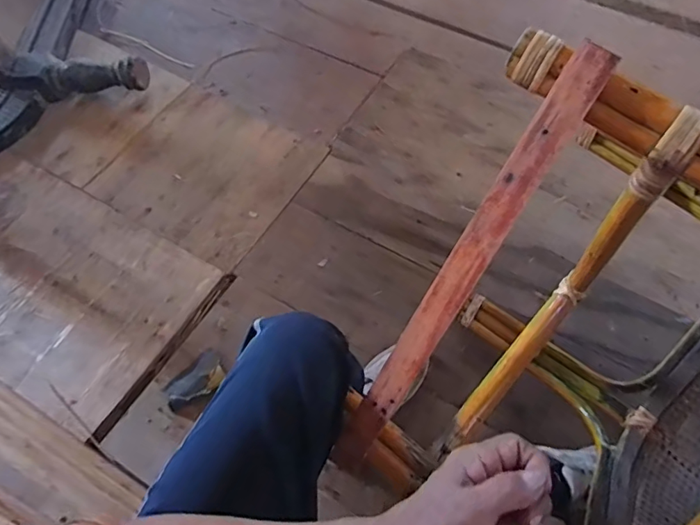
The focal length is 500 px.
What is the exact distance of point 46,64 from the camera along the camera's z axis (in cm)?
129.4

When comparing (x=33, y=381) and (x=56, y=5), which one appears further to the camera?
(x=56, y=5)

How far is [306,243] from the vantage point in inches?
43.80

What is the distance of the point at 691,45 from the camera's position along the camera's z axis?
1276mm

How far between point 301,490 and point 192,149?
37.63 inches

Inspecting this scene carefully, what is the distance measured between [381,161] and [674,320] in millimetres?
720

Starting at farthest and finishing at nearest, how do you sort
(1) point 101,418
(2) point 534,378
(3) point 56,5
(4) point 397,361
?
(3) point 56,5
(1) point 101,418
(2) point 534,378
(4) point 397,361

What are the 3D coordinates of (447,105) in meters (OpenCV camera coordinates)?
(0.251, -0.400, 1.236)

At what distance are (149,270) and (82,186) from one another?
0.32 m

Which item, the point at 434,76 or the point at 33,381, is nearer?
the point at 33,381

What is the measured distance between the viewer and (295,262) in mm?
1096

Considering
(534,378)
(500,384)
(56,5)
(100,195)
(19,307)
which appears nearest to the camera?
(500,384)

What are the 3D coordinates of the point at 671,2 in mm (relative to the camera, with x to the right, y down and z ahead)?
(933, -753, 1329)

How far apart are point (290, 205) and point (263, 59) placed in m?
0.51

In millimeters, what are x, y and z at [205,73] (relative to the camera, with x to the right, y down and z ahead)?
(-382, -510, 1373)

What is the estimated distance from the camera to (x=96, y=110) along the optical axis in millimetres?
1325

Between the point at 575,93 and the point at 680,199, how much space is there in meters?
0.52

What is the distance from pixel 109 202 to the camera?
122.1cm

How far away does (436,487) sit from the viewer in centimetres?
34.6

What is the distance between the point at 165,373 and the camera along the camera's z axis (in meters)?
1.02

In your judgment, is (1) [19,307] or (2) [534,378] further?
(1) [19,307]

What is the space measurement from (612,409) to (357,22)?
1214 millimetres

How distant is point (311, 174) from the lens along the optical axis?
119.5cm
